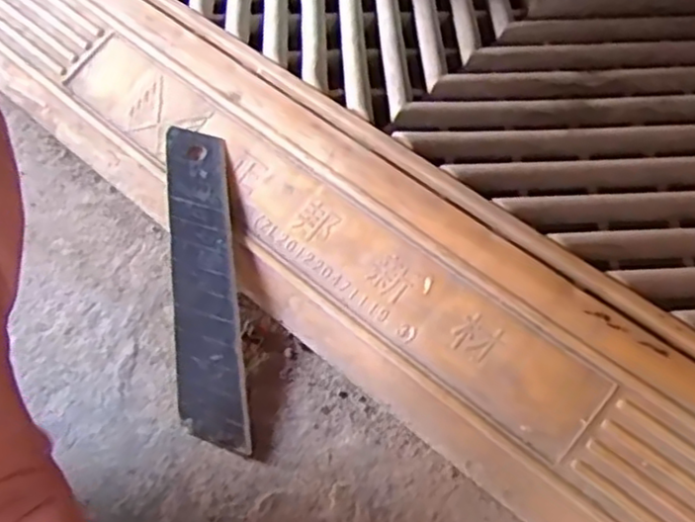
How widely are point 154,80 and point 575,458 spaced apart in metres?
0.168

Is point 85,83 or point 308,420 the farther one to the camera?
point 85,83

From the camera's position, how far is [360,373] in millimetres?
175

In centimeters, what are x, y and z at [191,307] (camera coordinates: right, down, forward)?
(-4.2, 1.3, 18.4)

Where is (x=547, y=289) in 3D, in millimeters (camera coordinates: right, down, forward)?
(50, 7, 172)

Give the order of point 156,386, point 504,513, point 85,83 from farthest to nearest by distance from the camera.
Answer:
point 85,83 → point 156,386 → point 504,513

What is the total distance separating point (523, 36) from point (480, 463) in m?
0.147

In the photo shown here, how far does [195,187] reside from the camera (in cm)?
20.2

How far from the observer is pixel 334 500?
158 millimetres

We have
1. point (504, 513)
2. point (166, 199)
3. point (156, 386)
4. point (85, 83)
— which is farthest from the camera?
point (85, 83)

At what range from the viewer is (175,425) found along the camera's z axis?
6.65 inches

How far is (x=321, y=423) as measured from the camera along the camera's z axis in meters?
0.170

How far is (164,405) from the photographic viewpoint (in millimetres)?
172

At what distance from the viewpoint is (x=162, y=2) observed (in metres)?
0.239

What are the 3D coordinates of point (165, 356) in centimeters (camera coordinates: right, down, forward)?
(-4.8, 2.5, 18.0)

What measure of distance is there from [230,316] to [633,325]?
0.101 metres

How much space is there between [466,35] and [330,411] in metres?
0.134

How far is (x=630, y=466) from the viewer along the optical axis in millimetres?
152

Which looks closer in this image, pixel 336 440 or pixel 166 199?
pixel 336 440

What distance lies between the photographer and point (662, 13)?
0.797 feet

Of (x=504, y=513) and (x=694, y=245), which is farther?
(x=694, y=245)

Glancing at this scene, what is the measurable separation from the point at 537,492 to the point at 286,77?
5.61 inches

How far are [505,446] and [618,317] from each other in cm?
4.2
